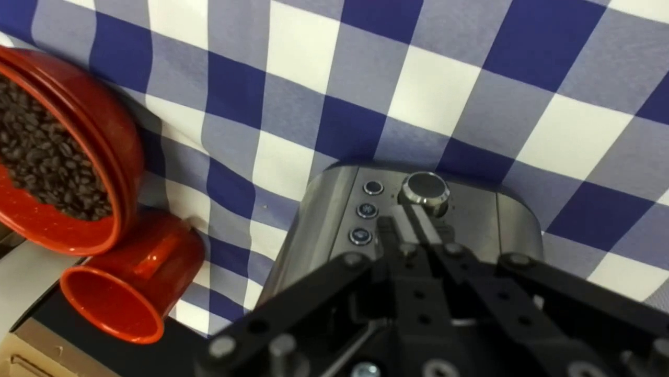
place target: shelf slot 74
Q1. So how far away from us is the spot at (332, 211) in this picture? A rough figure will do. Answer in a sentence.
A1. That's 208 millimeters.

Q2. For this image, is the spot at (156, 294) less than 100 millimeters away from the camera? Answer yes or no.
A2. No.

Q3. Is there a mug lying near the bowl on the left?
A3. Yes, a mug is lying just below the bowl.

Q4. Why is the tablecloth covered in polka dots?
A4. It isn't; it has a checked pattern.

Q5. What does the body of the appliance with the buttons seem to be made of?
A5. Brushed metal, maybe stainless steel

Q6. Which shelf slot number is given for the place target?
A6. Slot 74

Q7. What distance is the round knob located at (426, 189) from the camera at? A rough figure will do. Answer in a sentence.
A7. Its depth is about 200 millimeters.

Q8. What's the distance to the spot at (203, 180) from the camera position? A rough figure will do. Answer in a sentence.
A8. That's 310 millimeters.

